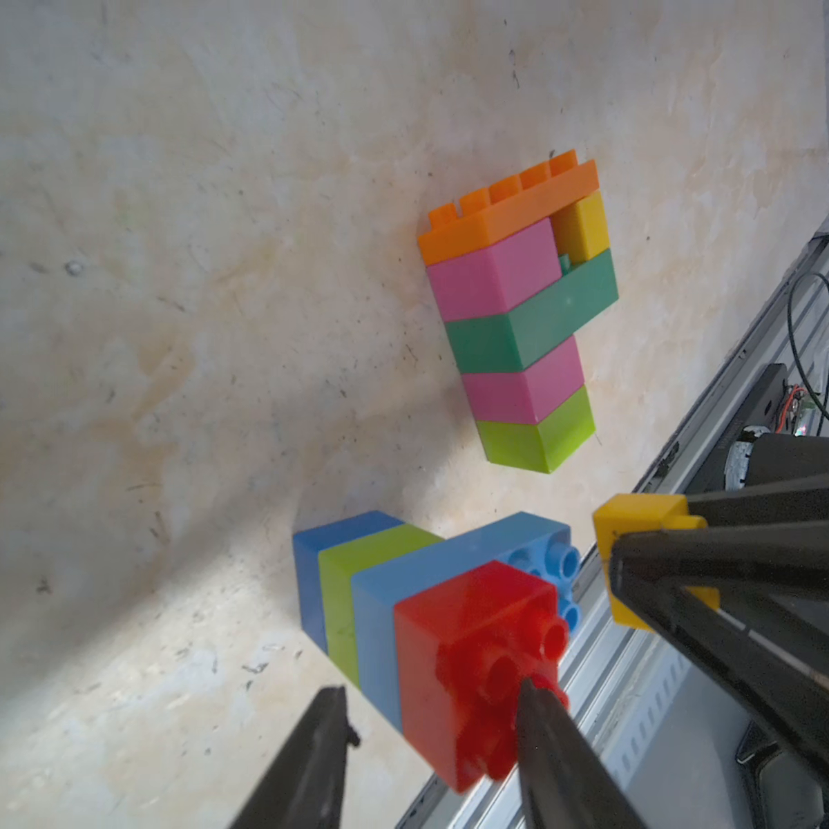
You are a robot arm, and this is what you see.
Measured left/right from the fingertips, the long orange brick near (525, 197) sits 3.2 centimeters right.
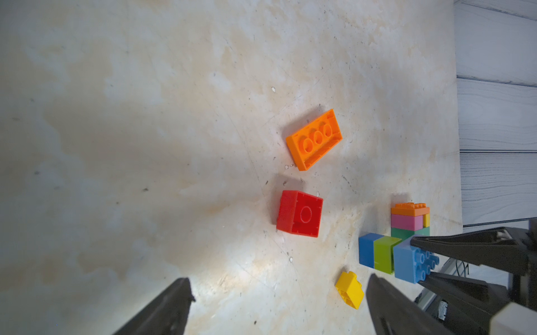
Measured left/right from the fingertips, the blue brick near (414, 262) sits 14.2 centimeters right.
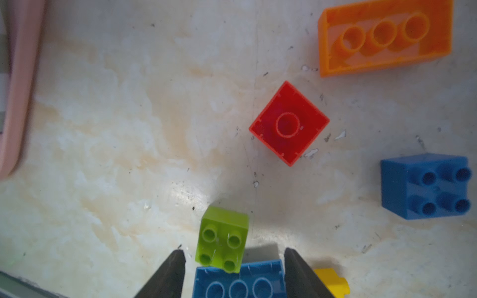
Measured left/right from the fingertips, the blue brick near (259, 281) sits 1.5 centimeters right.
